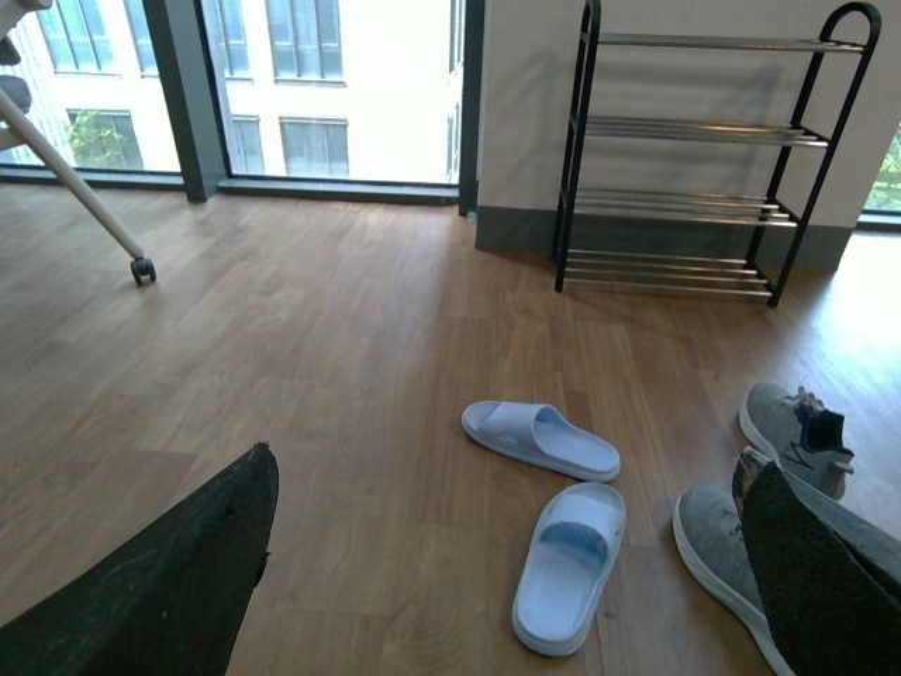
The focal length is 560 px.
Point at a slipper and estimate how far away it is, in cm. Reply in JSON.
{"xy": [530, 433], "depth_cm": 76.3}
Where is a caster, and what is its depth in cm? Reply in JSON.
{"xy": [142, 266], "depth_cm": 127.1}
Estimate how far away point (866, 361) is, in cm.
100.1
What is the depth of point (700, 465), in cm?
78.9
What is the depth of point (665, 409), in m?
0.89
